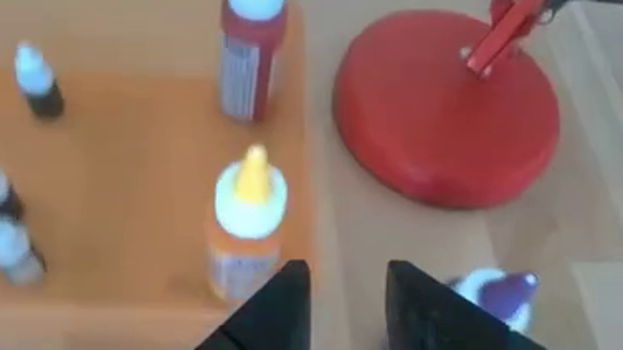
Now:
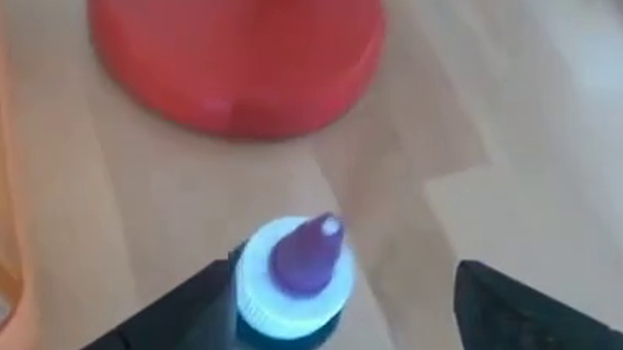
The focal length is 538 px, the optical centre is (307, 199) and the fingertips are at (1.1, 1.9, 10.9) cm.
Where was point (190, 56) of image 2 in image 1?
[408, 140]
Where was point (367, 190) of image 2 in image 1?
[524, 262]
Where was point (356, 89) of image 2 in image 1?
[528, 180]
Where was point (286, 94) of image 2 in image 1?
[473, 176]
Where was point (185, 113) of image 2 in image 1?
[395, 179]
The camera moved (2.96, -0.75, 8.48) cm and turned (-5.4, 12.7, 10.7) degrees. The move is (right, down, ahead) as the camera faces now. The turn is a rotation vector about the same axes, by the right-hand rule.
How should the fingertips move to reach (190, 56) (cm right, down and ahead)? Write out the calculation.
Match in image 1: (408, 140)
Lens distortion: small
Without the rotation = (408, 140) rotated by (5.4, -12.7, -10.7) degrees = (271, 83)
Parallax in x = 271 - 190 = 81 px
Pixels from centre = 271 - 307 = -36 px
Depth = (focal length * move right - pixels from centre * move ahead) / parallax = (538 * 2.96 - (-36) * 8.48) / 81 = (1592.48 - (-305.28)) / 81 = 1897.76 / 81 = 23.4 cm
Right of the camera = (x - centre x) * depth / focal length = (190 - 307) * 23.4 / 538 = -5.1 cm
Down from the camera = (y - centre y) * depth / focal length = (56 - 199) * 23.4 / 538 = -6.2 cm
From the fingertips = (right, down, depth) - fingertips = (-5.1, -6.2, 23.4) - (1.1, 1.9, 10.9) = (-6.2, -8.1, 12.5) cm
Is that point where the fingertips would close? no
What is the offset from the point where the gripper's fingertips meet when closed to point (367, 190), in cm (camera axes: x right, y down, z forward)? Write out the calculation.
Match in image 1: (524, 262)
Lens distortion: small, but the parallax is too slight for a reliable depth
Depth ≈ 25.5 cm
Right of the camera = (x - centre x) * depth / focal length = (367 - 307) * 25.5 / 538 = 2.8 cm
Down from the camera = (y - centre y) * depth / focal length = (190 - 199) * 25.5 / 538 = -0.4 cm
From the fingertips = (right, down, depth) - fingertips = (2.8, -0.4, 25.5) - (1.1, 1.9, 10.9) = (1.7, -2.3, 14.6) cm
Is that point where the fingertips would close? no
